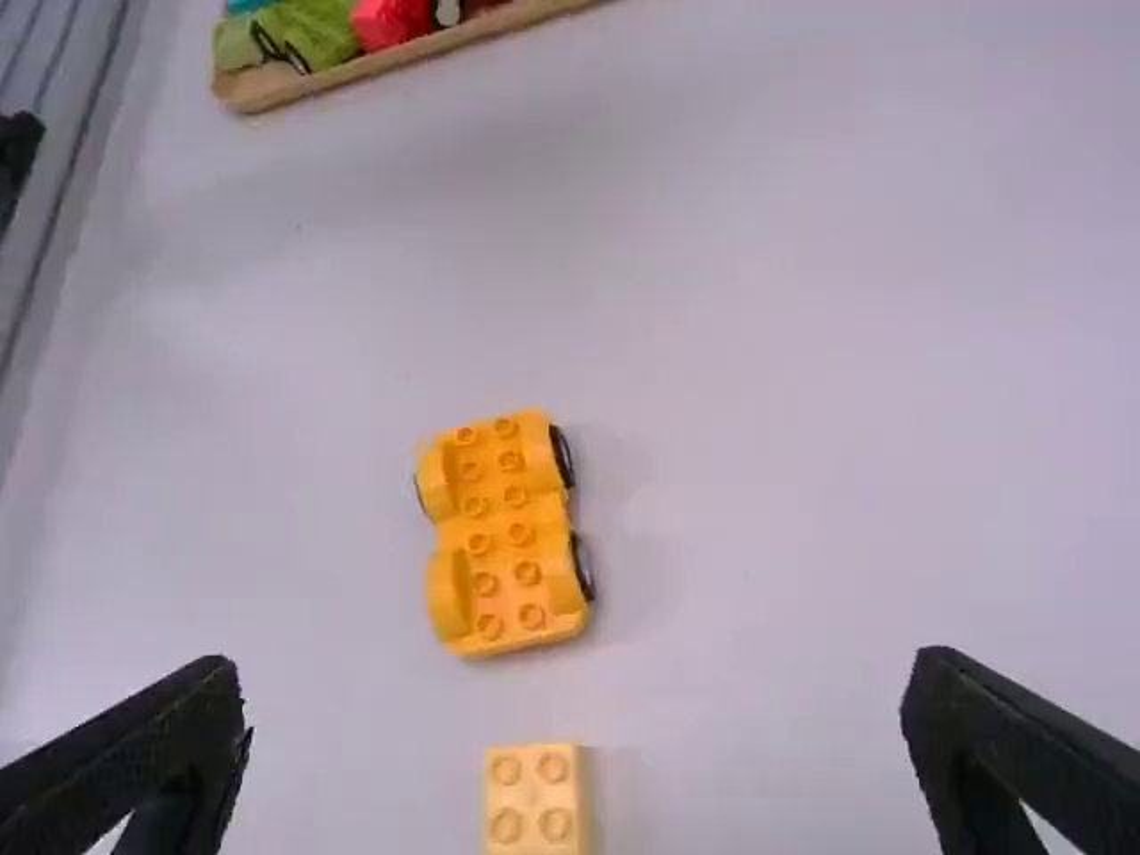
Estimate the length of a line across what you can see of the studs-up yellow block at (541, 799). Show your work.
Real span ≈ 3.3 cm
Opposite edges: (485, 799), (585, 799)
Apparent span = 585 - 485 = 100 px
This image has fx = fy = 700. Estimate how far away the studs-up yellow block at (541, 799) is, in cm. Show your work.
Depth = focal length * real span / apparent span = 700 * 3.3 / 100 = 23.1 cm
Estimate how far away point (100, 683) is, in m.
0.301
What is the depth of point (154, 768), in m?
0.076
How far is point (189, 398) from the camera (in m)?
0.371
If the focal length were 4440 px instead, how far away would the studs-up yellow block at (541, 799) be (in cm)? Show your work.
Depth = focal length * real span / apparent span = 4440 * 3.3 / 100 = 146.5 cm
